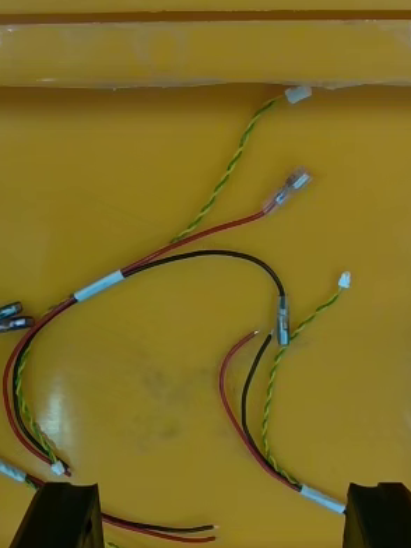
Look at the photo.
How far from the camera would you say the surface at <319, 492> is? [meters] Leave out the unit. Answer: 0.270
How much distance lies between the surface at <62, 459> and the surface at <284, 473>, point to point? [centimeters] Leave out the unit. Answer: 10.6
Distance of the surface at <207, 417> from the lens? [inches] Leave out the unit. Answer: 10.1
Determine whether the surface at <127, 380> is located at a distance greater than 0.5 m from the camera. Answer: no
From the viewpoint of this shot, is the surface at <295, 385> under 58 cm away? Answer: yes
